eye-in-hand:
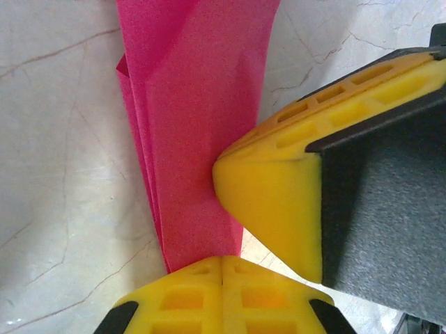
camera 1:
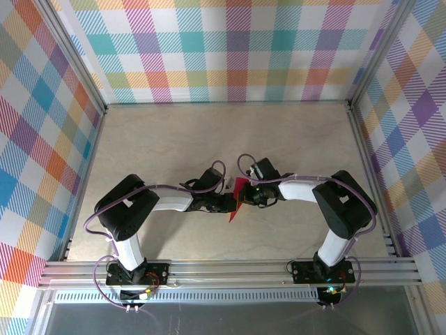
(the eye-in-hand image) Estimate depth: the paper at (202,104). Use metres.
Roughly 0.079 metres
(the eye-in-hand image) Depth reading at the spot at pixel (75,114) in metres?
Roughly 0.062 metres
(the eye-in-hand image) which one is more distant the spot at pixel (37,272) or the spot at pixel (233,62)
The spot at pixel (233,62)
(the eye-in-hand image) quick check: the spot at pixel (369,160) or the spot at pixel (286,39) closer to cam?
The spot at pixel (369,160)
